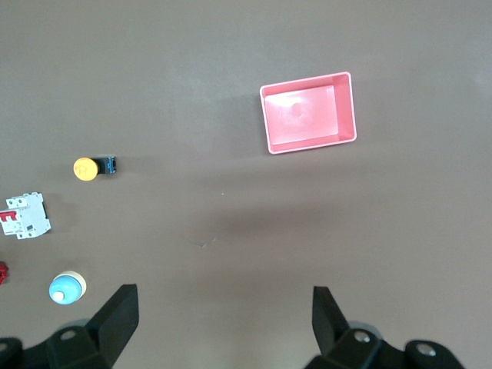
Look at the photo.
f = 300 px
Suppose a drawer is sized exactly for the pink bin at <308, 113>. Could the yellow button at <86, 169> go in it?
yes
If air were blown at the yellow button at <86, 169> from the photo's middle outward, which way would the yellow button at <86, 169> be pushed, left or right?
left
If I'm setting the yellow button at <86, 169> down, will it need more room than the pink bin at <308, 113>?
no
